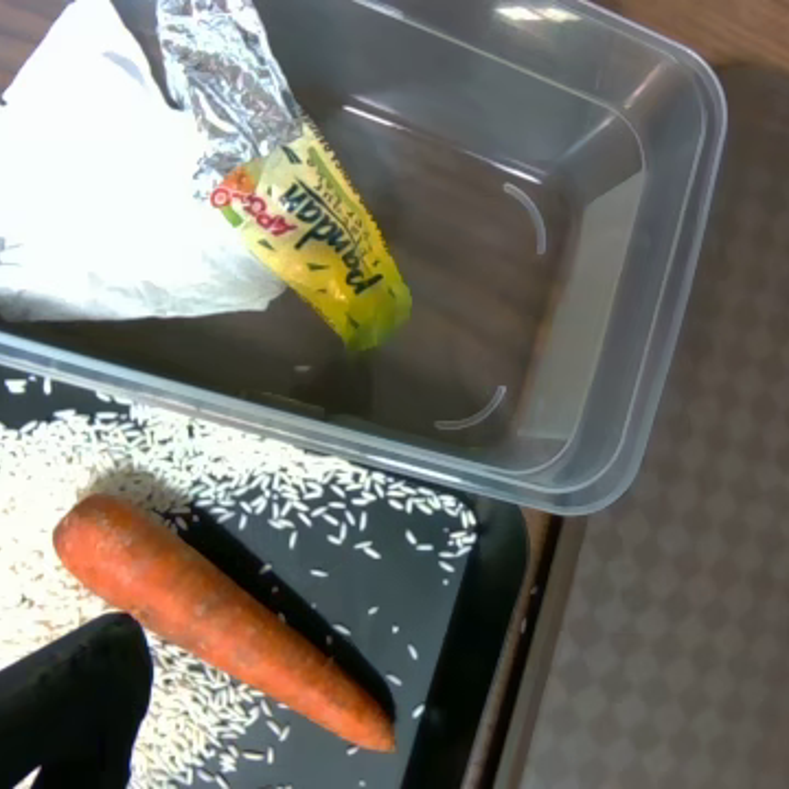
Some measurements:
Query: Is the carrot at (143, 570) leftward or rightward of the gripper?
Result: left
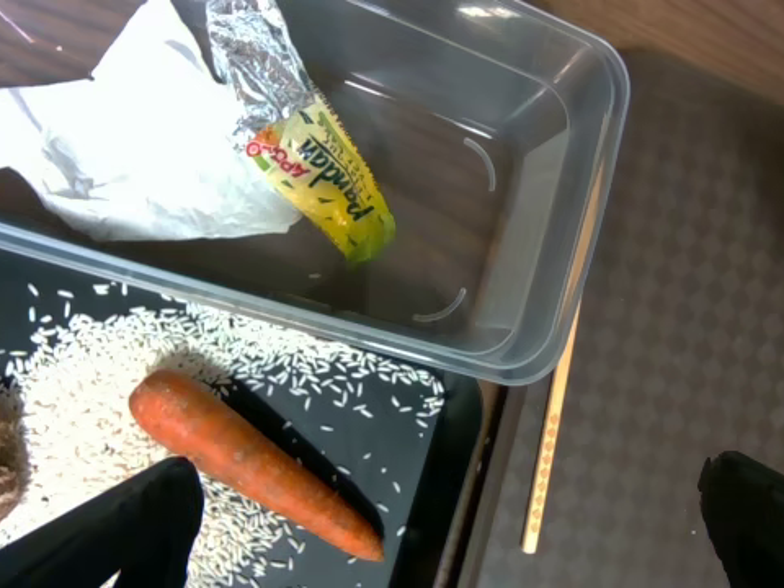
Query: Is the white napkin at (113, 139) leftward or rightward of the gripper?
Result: left
